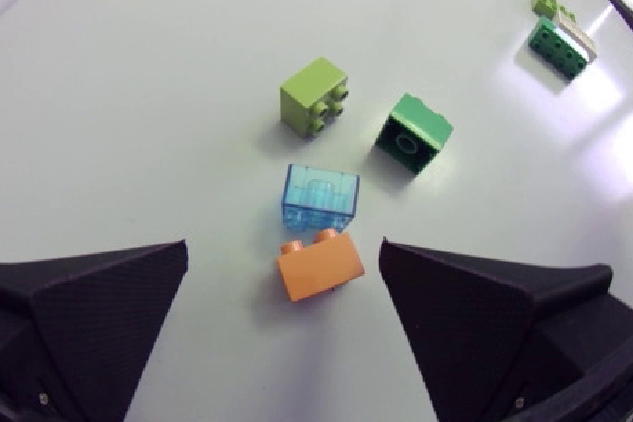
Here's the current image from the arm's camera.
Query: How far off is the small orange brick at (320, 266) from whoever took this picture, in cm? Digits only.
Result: 11.8
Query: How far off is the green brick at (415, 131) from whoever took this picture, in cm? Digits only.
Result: 14.0
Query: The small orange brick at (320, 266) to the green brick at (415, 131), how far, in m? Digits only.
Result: 0.078
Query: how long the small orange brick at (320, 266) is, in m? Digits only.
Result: 0.031
